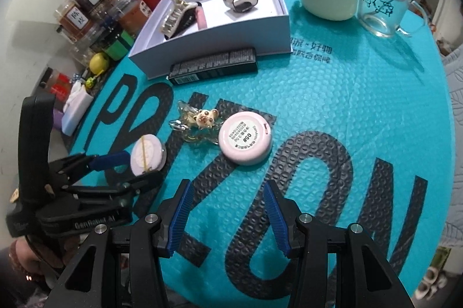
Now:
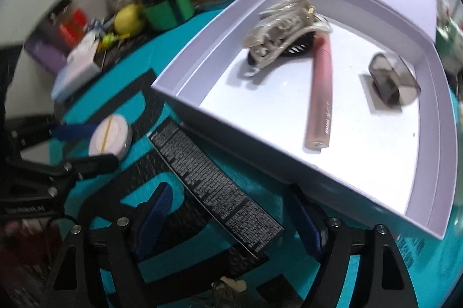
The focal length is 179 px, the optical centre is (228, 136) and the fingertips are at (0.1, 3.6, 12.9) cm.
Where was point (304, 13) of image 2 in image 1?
[178, 5]
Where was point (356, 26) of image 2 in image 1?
out of view
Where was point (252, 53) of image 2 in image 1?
[165, 34]
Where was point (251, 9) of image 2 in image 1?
[159, 18]
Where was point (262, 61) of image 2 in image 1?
[169, 33]
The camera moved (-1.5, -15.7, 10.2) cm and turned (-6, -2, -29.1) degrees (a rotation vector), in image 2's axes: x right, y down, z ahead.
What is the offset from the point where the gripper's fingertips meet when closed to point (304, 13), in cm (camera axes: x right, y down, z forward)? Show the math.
Match in image 1: (178, 5)
Lens distortion: too large to triangulate
Estimated depth ≈ 11.0 cm
Right of the camera ≈ 6.1 cm
Down from the camera ≈ -9.9 cm
Offset = (right, down, depth) - fingertips = (6.1, -9.9, 11.0) - (0.1, 3.6, 12.9) = (6.0, -13.5, -1.9) cm
Would closing now pinch that exact spot? no
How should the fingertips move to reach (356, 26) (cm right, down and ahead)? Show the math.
Match in image 1: out of view, so can't triangulate
Estimated depth ≈ 15.3 cm
Right of the camera ≈ 16.5 cm
Down from the camera ≈ -14.2 cm
Offset = (right, down, depth) - fingertips = (16.5, -14.2, 15.3) - (0.1, 3.6, 12.9) = (16.4, -17.8, 2.4) cm
Would closing now pinch that exact spot? no
